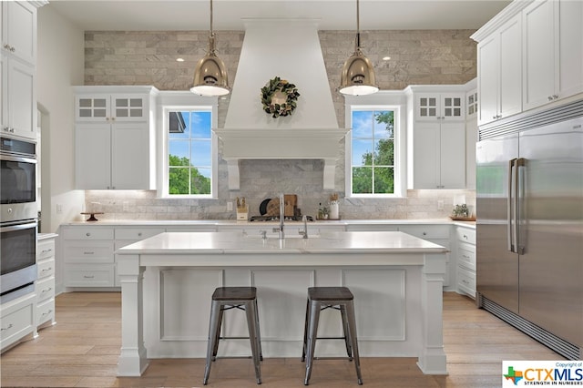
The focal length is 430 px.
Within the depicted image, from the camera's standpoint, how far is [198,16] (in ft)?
17.9

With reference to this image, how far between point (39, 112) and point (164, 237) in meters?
2.77

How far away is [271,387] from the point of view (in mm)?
2740

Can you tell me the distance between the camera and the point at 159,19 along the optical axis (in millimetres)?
5543

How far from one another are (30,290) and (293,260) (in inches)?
93.0

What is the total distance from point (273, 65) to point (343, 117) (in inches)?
49.8

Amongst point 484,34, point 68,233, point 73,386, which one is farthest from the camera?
point 68,233

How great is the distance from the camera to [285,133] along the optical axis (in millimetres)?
5094

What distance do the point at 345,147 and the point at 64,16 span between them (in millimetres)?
4010

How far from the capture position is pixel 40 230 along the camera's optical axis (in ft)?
16.6

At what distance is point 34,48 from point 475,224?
15.2 ft

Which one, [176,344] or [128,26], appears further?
[128,26]

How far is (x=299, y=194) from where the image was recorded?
19.2 feet

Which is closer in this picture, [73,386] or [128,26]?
[73,386]

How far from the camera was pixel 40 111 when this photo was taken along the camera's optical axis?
5.06m

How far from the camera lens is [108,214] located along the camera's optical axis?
232 inches

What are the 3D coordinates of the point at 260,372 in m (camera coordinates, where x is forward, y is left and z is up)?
(2.81, 0.21, -1.17)

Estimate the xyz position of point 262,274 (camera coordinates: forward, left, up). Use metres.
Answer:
(3.21, 0.22, -0.60)

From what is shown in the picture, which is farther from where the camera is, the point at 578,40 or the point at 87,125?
the point at 87,125

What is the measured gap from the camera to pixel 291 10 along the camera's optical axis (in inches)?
207

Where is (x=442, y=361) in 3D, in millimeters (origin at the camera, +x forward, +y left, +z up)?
(2961, -1042, -1156)

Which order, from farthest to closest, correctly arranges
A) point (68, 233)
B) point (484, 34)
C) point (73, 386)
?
point (68, 233)
point (484, 34)
point (73, 386)

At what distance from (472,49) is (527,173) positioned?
3.03 meters
